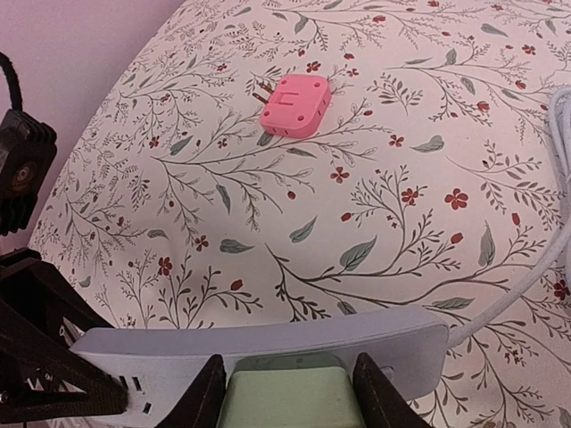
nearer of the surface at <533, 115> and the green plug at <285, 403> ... the green plug at <285, 403>
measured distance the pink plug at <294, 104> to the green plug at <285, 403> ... 24.0 centimetres
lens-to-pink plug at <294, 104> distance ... 26.1 centimetres
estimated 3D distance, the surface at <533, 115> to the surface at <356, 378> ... 25.6 centimetres
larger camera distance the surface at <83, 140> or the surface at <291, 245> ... the surface at <83, 140>
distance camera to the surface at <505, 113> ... 20.2 centimetres
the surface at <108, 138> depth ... 39.8 centimetres
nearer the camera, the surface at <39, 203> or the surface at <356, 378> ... the surface at <356, 378>
